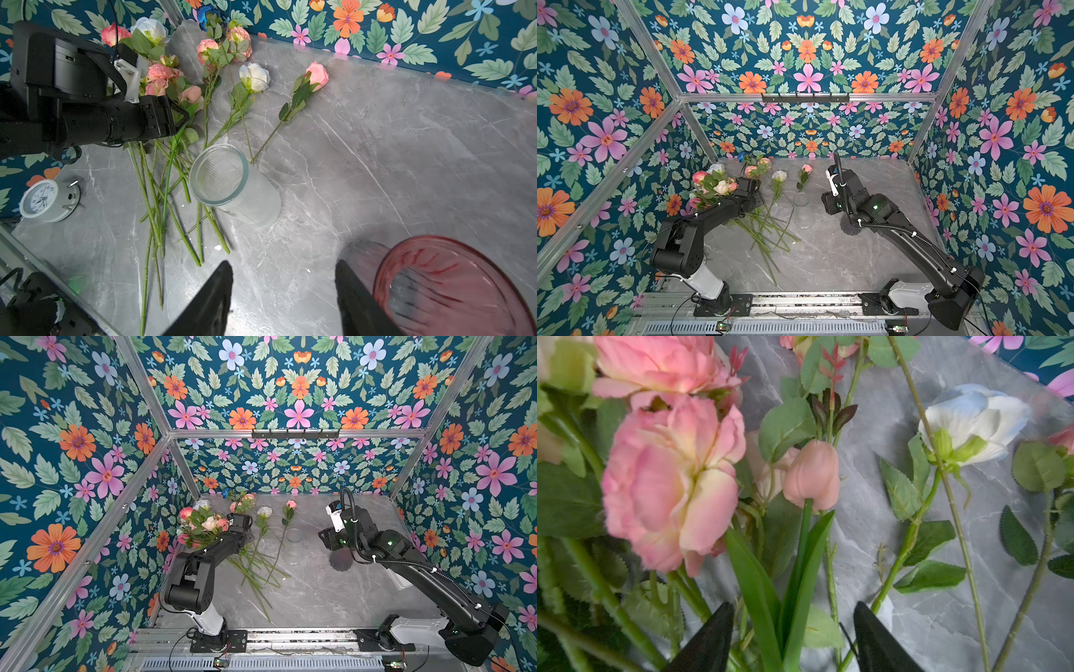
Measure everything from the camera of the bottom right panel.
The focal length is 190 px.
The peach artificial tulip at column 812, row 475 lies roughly 0.066 metres from the fingertips.
